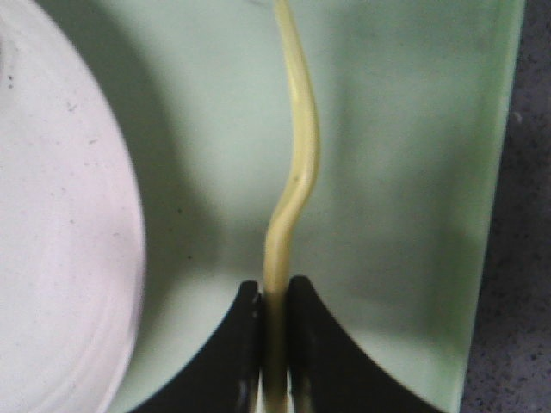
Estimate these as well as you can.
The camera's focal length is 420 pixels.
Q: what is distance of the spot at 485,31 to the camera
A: 14.0 centimeters
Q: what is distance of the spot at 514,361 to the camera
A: 15.0 centimeters
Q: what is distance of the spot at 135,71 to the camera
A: 14.8 centimeters
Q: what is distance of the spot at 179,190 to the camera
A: 15.0 centimeters
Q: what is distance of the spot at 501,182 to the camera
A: 14.6 centimeters
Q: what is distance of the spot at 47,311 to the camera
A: 15.2 centimeters
